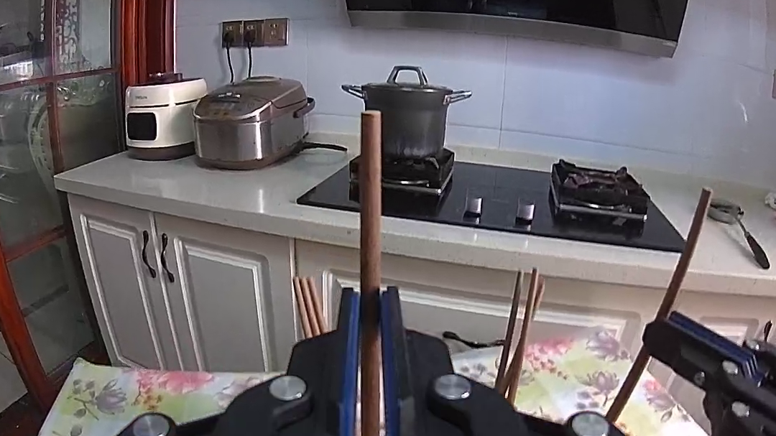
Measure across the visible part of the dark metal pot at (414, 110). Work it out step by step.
Physical size ≈ 25.0 cm
Edge pixels: (345, 84), (445, 132)
Apparent size = √((445 - 345)² + (132 - 84)²) = 111 px
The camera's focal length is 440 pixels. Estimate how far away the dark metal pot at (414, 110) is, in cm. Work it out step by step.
Distance from the camera = focal length · physical size / apparent size = 440 · 25.0 / 111 = 99.1 cm
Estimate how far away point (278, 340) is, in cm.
95.6
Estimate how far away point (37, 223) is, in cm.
113.3
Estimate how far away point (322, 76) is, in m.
1.331
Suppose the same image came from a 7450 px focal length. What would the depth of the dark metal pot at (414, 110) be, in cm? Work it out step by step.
Distance from the camera = focal length · physical size / apparent size = 7450 · 25.0 / 111 = 1677.9 cm
